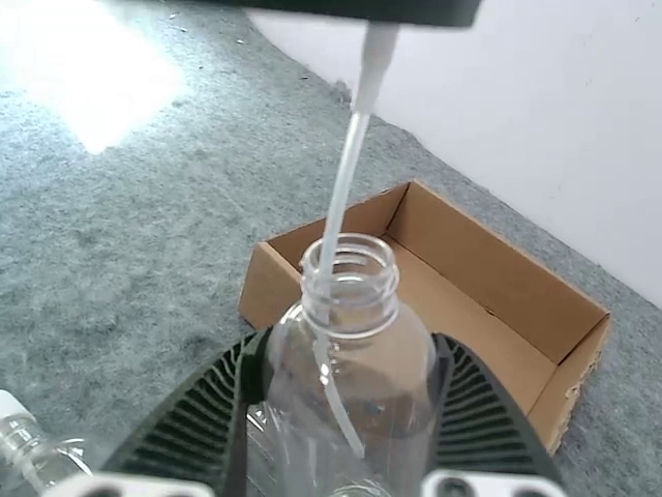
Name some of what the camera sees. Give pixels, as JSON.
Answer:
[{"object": "clear bottle", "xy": [351, 362]}, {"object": "tube", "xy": [340, 193]}]

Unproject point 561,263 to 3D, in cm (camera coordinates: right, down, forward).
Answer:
(17.6, 1.1, 37.3)

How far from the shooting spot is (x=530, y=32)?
375mm

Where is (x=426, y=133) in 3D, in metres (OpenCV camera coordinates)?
(0.086, -0.117, 0.467)

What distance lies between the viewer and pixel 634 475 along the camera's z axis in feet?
0.812

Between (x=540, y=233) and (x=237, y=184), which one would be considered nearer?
(x=237, y=184)

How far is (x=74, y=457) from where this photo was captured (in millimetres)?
178

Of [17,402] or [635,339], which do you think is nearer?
[17,402]

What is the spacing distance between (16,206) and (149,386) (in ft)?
0.443

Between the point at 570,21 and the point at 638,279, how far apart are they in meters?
0.207

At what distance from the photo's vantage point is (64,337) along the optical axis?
0.212 metres

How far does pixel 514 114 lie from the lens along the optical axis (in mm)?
403

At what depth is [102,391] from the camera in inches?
7.88

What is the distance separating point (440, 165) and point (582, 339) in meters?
0.221

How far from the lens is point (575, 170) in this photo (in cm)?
38.4

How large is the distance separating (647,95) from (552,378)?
0.222m

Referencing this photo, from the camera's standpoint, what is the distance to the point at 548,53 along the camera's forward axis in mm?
370

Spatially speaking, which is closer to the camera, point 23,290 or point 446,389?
point 446,389
